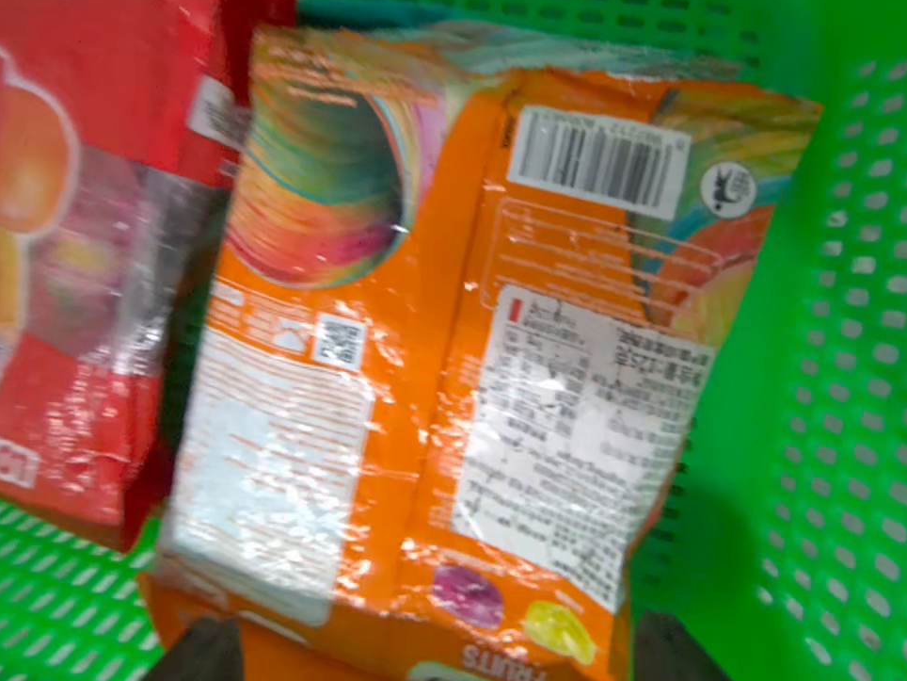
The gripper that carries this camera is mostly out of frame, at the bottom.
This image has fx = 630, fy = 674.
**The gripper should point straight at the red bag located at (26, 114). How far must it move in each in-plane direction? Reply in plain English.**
Along its own axes, the gripper should go toward the red bag located at (26, 114) by 10.6 cm to the left and 5.2 cm up.

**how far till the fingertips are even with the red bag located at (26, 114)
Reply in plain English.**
Along the gripper's pointing direction, the red bag located at (26, 114) lies ahead of the fingertips by 10.0 cm.

